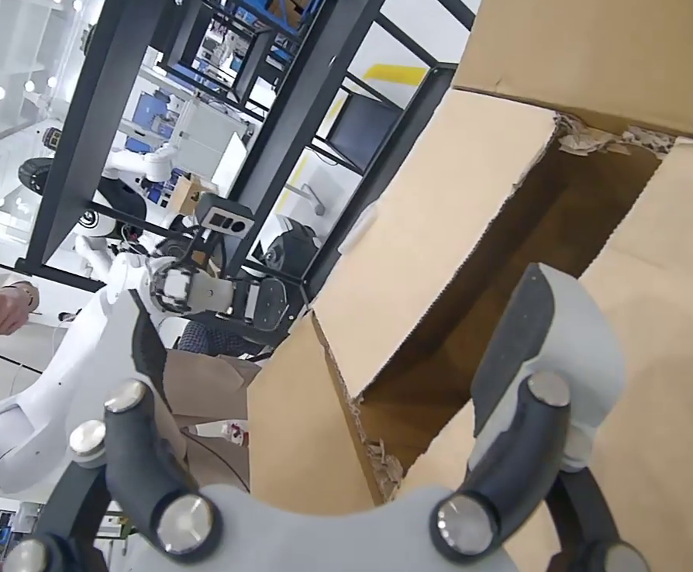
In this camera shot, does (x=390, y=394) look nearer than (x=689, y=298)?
No

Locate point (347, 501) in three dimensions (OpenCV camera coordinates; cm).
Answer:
(0.0, 12.9, 23.3)

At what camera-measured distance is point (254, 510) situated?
0.06 meters

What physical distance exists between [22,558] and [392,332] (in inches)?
8.30

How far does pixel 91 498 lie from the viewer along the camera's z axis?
74 mm

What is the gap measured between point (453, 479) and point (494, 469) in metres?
0.13

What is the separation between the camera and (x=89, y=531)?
72mm

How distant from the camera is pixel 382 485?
23.1cm

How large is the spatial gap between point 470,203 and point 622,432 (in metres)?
0.14

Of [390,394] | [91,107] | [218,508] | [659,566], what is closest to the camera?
[218,508]

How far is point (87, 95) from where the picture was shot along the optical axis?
0.50 m

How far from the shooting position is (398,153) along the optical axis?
102.6cm

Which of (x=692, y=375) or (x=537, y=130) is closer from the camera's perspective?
(x=692, y=375)

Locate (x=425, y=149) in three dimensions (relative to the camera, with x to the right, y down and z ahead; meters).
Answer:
(0.060, -0.102, 0.281)

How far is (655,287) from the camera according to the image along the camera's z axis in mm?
132

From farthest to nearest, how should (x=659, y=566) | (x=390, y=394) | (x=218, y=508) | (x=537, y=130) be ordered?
(x=390, y=394), (x=537, y=130), (x=659, y=566), (x=218, y=508)

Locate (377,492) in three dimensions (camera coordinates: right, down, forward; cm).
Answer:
(1.7, 12.0, 22.7)

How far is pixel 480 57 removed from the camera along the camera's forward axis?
25.0 cm

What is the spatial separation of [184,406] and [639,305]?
2.811 feet

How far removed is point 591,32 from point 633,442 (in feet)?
0.64

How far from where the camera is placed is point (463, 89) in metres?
0.27

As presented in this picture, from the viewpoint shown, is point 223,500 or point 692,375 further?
point 692,375
